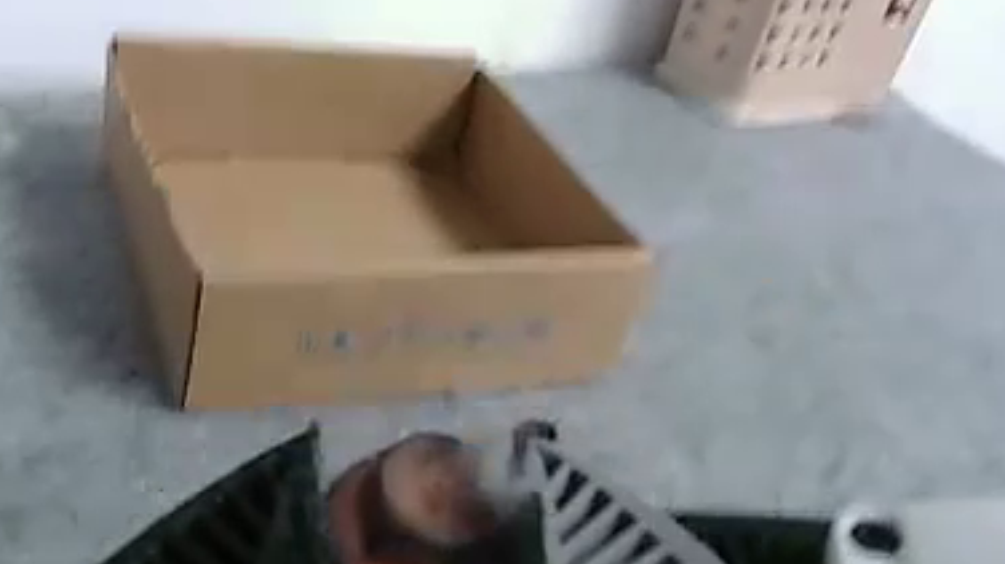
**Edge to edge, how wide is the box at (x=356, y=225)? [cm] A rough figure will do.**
17cm

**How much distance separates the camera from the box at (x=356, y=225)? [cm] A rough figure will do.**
46cm

